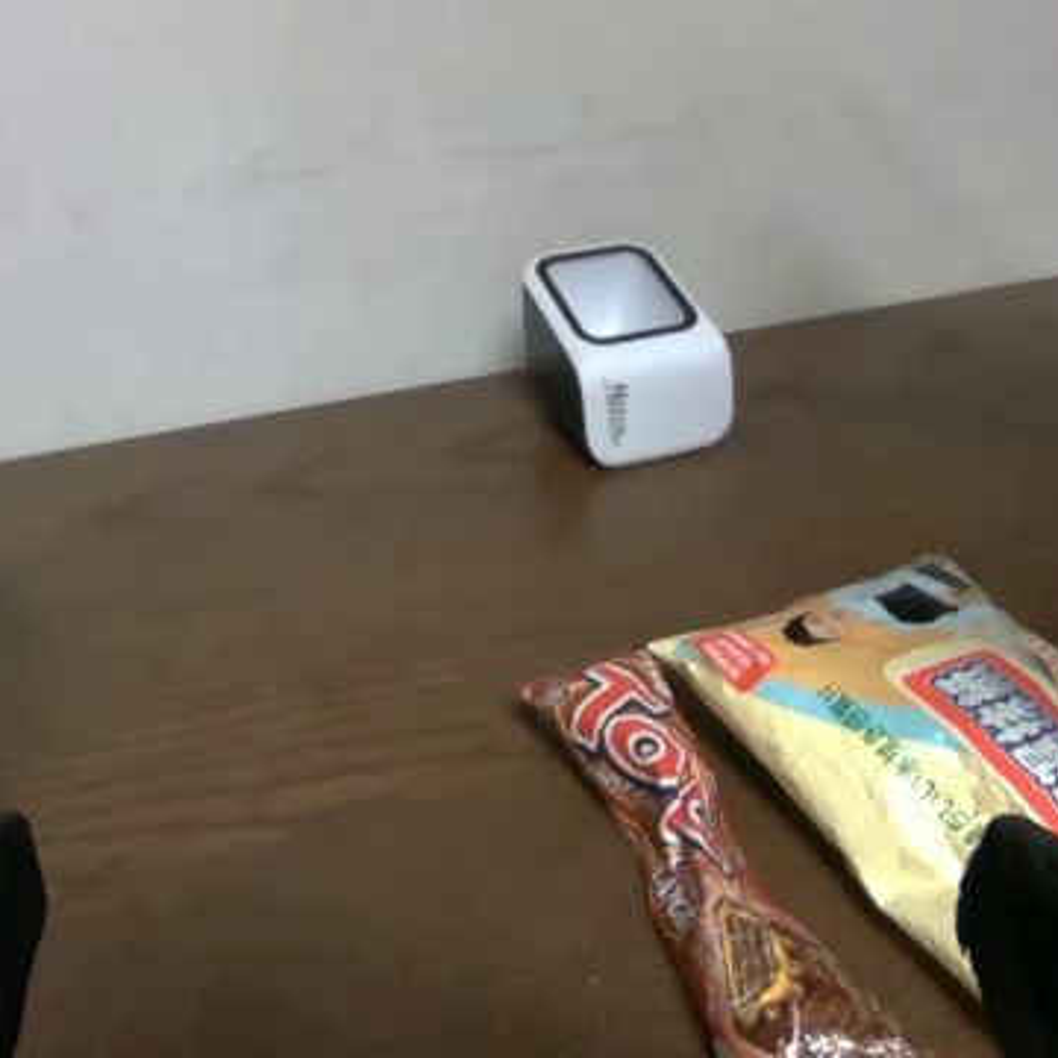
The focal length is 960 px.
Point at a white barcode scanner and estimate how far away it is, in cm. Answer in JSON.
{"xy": [627, 351], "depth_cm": 49.6}
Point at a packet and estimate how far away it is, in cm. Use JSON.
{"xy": [930, 724], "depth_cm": 28.2}
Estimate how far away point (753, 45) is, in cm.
59.1
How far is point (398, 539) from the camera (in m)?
0.471
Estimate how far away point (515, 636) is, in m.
0.401
